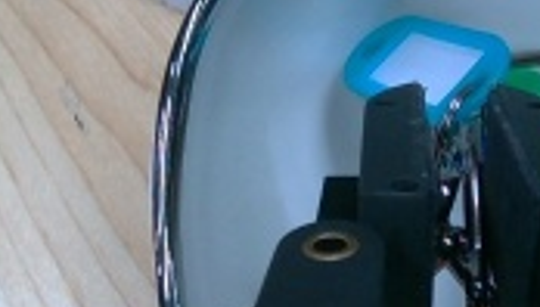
<question>How big is the depth gap between the surface at x=262, y=13 and the surface at x=538, y=116, in millimeters?</question>
<answer>28 millimetres</answer>
<question>Please compare the surface at x=203, y=122 and the surface at x=408, y=277 and say which is nearer to the camera.</question>
<answer>the surface at x=408, y=277</answer>
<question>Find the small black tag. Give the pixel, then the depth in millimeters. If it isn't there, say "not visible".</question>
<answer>not visible</answer>
<question>depth of the light blue tag at x=420, y=63
I need it in millimeters. If it isn't there, say "not visible".</question>
<answer>135 millimetres</answer>
